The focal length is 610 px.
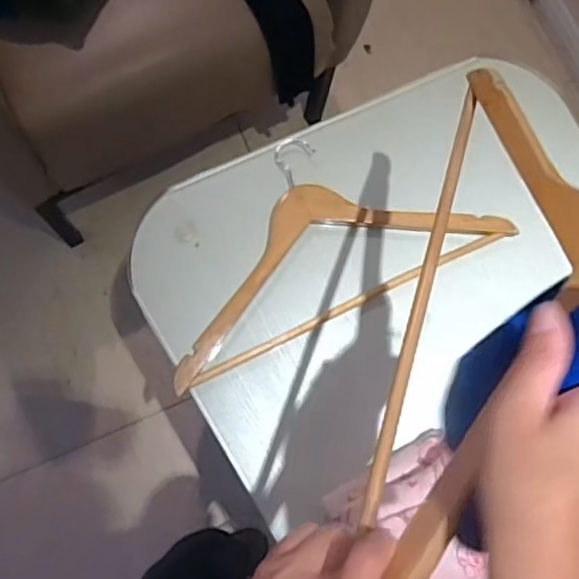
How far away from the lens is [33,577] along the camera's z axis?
1162mm

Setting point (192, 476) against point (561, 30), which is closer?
point (192, 476)

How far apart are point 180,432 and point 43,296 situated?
40.9 cm

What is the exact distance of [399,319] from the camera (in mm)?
725

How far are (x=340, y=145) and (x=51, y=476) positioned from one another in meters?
0.887

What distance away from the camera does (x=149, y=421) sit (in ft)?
4.083

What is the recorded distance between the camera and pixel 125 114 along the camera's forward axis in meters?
0.990

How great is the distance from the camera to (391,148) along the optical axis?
2.545 feet

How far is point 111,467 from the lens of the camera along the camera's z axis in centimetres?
122.3

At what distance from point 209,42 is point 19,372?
2.494 ft

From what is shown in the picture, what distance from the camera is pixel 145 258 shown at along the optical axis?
2.366 feet

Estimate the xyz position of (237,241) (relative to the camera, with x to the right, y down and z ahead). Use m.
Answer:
(-0.063, -0.058, 0.733)

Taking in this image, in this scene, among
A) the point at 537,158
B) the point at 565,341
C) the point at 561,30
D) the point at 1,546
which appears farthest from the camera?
the point at 561,30

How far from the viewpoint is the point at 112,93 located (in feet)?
3.142

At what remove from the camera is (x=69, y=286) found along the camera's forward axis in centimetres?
129.7

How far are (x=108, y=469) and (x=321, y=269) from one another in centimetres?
73.9

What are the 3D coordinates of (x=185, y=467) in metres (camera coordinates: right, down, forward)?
(-0.213, 0.363, 1.241)

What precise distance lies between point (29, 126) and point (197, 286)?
0.395 meters

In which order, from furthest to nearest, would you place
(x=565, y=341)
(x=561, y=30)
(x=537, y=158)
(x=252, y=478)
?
(x=561, y=30)
(x=252, y=478)
(x=537, y=158)
(x=565, y=341)

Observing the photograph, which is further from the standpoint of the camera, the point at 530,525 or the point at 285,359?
the point at 285,359

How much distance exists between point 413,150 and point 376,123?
0.192ft

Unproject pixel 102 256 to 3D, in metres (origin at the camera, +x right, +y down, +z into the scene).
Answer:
(-0.399, -0.070, 1.300)

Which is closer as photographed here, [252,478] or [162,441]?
[252,478]
